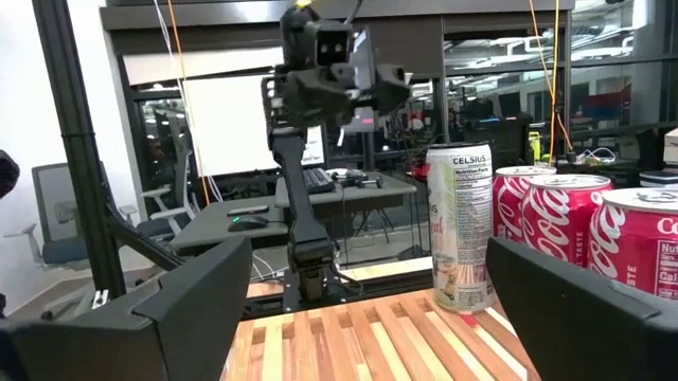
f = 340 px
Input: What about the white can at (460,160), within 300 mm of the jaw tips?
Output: yes
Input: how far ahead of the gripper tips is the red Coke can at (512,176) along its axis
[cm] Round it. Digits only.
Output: 21
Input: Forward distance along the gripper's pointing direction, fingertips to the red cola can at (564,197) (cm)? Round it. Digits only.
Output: 14
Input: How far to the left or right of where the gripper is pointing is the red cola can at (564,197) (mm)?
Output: 149 right
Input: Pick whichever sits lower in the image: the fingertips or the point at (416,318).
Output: the point at (416,318)
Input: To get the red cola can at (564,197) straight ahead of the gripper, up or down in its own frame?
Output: down
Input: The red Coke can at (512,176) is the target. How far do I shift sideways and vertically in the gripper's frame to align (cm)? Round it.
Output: 15 right / 5 down
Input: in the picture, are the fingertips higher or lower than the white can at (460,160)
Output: lower
